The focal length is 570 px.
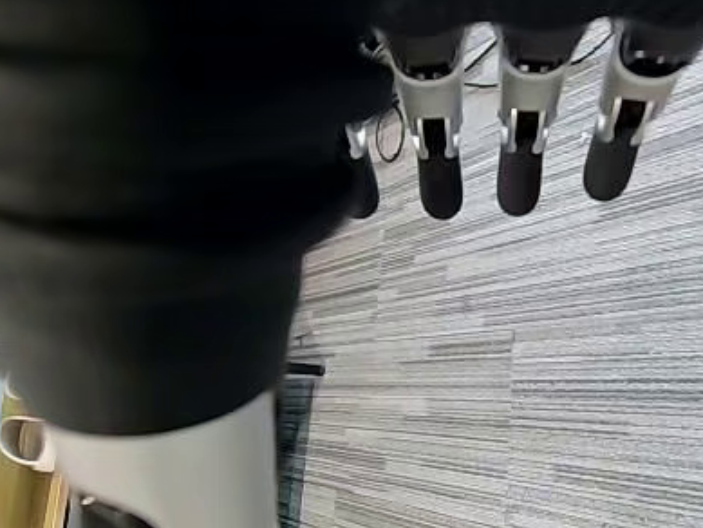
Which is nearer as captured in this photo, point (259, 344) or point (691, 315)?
point (259, 344)

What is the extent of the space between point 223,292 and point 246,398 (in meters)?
0.014

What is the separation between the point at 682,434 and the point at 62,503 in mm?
928

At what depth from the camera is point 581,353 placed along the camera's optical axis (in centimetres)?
71.2

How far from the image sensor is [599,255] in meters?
0.723

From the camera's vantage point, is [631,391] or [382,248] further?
[382,248]

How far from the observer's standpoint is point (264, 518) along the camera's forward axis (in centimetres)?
7.2

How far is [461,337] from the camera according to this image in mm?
890

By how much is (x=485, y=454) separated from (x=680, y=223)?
412 mm

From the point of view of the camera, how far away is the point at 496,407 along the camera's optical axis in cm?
80.4

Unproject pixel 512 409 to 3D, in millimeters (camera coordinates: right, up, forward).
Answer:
(231, -208, 782)

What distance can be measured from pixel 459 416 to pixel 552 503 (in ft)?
0.655

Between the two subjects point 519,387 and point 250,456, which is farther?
point 519,387

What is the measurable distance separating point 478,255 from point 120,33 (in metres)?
0.880

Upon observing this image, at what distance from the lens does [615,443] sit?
2.126 feet

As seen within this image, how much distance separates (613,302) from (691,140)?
209mm

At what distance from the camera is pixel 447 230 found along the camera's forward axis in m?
0.970

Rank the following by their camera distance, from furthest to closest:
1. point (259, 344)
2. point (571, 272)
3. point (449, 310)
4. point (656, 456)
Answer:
1. point (449, 310)
2. point (571, 272)
3. point (656, 456)
4. point (259, 344)

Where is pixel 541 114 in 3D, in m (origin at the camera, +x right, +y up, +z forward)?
(0.051, 0.040, 0.154)

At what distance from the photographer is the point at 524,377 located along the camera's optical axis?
776 mm

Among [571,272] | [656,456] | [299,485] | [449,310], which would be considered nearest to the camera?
[656,456]

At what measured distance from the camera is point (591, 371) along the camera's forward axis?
2.277 ft

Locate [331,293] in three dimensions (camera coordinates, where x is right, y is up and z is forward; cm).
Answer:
(-4.1, -6.5, 122.1)
